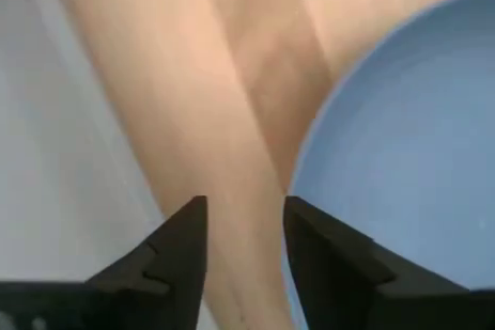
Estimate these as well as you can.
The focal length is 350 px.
Q1. gripper has to go right for the plate @ x=427, y=168?
A1. Yes

Q2. distance camera the plate @ x=427, y=168
A2. Approx. 187 millimetres

